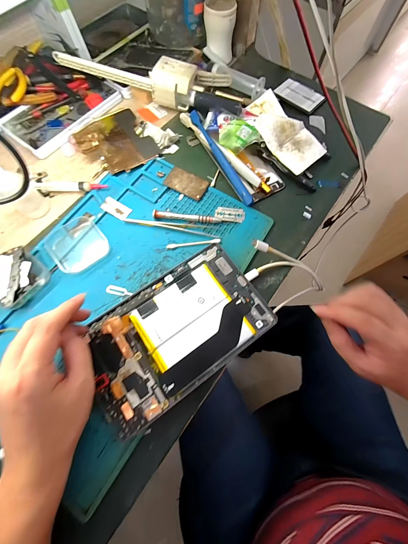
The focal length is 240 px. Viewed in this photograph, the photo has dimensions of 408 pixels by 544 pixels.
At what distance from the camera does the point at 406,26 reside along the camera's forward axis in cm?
168.2

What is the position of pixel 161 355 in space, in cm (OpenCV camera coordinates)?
(-4.7, 9.2, 28.3)

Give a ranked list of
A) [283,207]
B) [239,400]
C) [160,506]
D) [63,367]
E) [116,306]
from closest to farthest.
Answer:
[63,367] → [116,306] → [283,207] → [239,400] → [160,506]

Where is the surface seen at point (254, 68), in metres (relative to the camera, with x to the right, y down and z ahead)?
(0.097, -0.386, 0.434)

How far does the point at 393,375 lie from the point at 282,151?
315 mm

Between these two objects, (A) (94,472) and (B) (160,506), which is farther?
(B) (160,506)

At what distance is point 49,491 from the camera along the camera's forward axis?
0.21 metres

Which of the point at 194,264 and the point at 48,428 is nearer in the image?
the point at 48,428

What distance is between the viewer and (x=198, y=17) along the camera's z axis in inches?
15.67

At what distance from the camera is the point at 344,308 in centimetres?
24.0

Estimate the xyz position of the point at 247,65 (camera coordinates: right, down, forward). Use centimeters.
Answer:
(8.4, -39.8, 44.1)

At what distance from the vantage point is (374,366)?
24.8 cm

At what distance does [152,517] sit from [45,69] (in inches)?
48.37

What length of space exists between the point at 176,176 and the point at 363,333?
12.18 inches

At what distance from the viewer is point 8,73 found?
39.3 cm

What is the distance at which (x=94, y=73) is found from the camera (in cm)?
38.6

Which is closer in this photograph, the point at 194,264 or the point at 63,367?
the point at 63,367

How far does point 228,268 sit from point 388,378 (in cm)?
20.7

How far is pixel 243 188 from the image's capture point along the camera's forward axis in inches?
13.48

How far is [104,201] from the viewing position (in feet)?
1.15

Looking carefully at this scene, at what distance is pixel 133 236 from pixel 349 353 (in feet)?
0.97

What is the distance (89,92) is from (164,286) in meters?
0.38

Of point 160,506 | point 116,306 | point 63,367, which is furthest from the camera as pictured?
point 160,506
